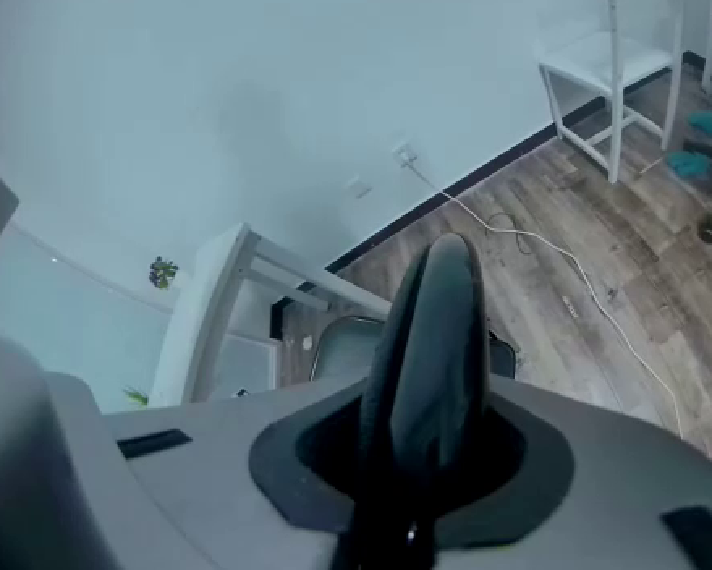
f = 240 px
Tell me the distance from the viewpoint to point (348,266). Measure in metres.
1.517 metres
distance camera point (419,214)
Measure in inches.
47.7 inches
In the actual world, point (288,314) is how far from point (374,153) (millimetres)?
1278 millimetres
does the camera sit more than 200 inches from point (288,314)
No
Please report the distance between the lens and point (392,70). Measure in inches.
25.5 inches
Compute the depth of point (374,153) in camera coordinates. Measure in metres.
0.928 metres
